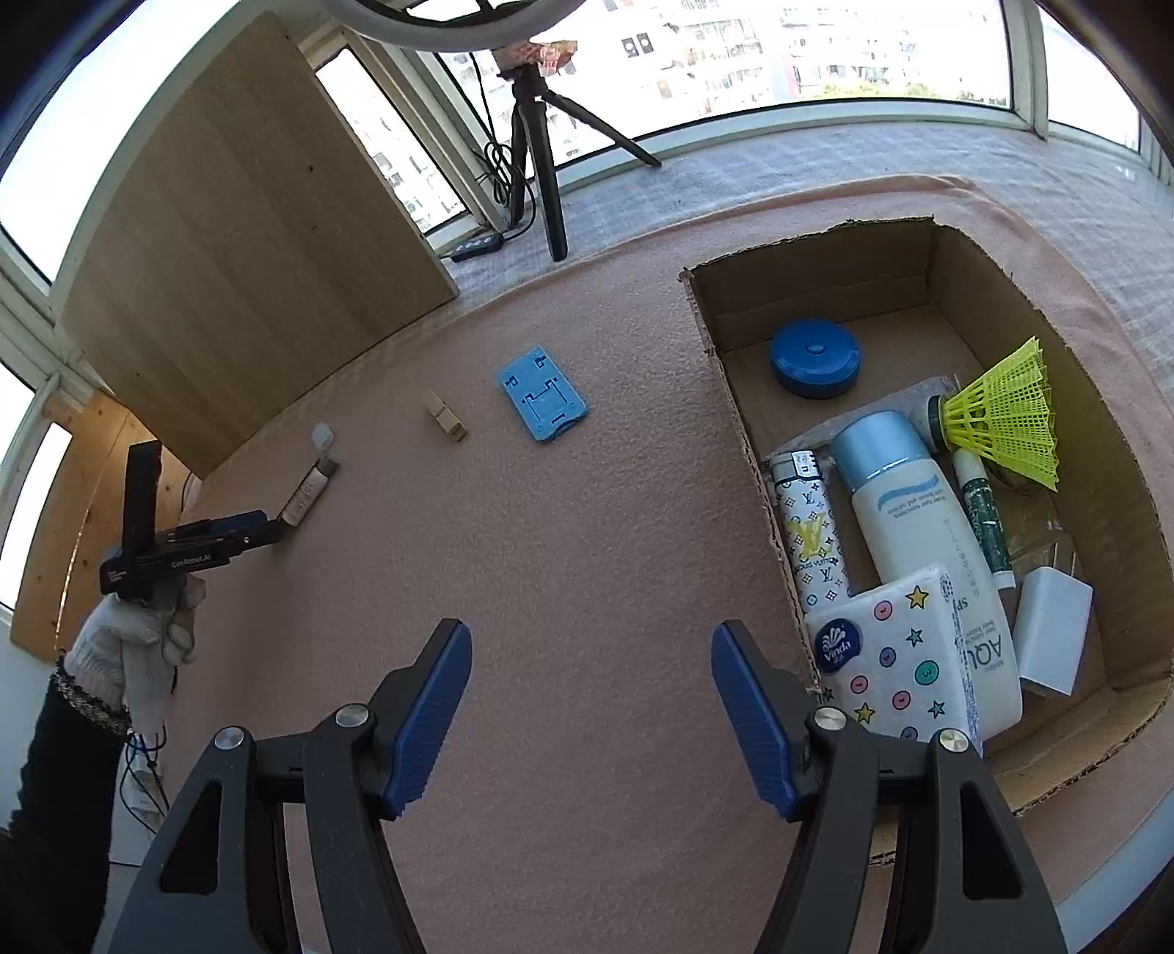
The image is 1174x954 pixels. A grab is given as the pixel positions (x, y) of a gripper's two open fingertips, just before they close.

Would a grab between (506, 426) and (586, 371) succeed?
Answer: Yes

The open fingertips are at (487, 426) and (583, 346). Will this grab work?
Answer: Yes

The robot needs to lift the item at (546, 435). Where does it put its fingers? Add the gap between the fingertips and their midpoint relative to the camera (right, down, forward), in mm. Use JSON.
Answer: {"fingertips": [[506, 420], [580, 368]], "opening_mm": 58, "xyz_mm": [-30, -74, 284]}

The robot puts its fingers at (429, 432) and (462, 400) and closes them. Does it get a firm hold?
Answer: Yes

